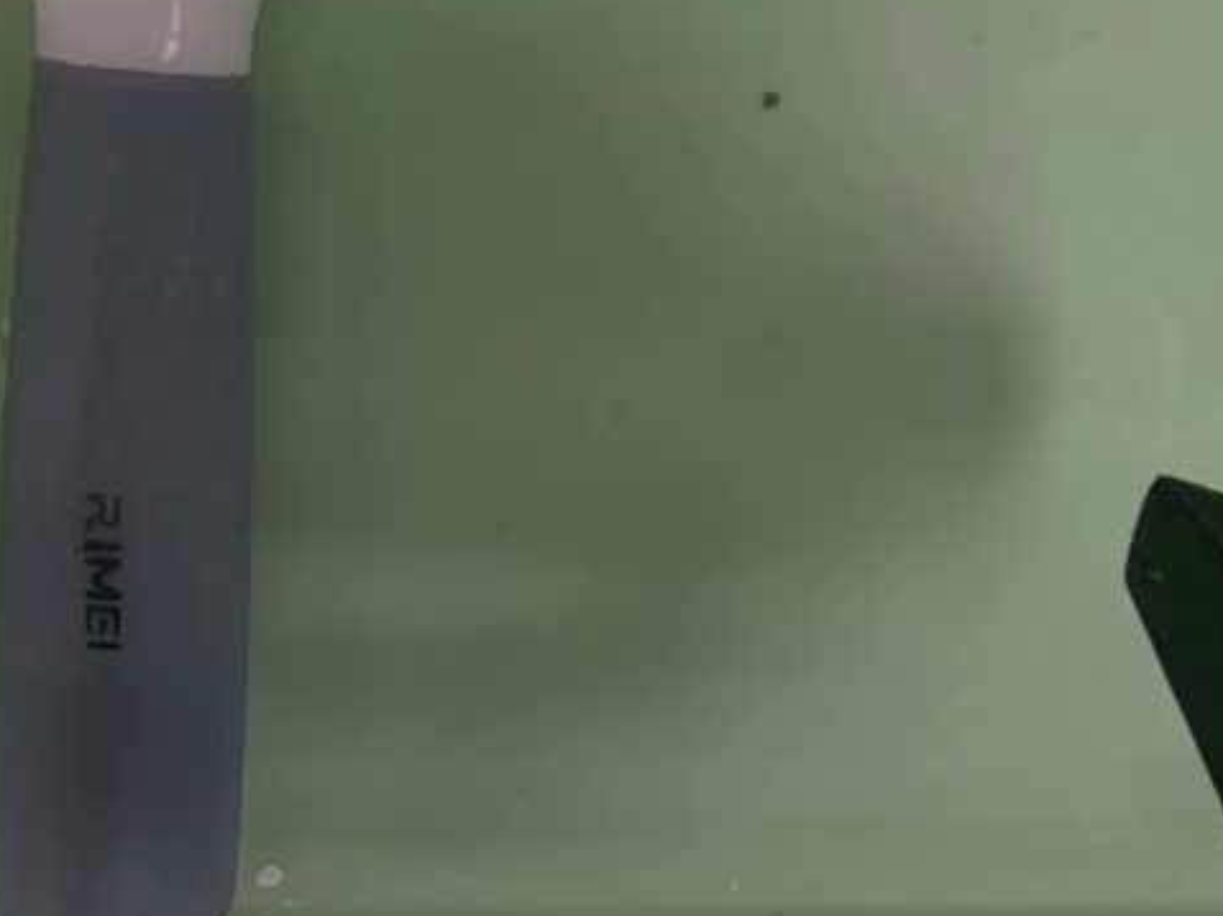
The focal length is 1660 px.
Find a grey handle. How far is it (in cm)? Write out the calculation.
Pixel: (116, 797)
Endpoints: (1, 525), (249, 534)
Span in pixels = √((249 − 1)² + (534 − 525)²) = 248 px
Actual span ≈ 2.1 cm
Depth = focal length × actual span ÷ span in pixels = 1660 × 2.1 ÷ 248 = 14.1 cm
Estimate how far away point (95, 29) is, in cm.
13.2
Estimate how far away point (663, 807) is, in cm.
16.2
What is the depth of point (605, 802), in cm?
16.3
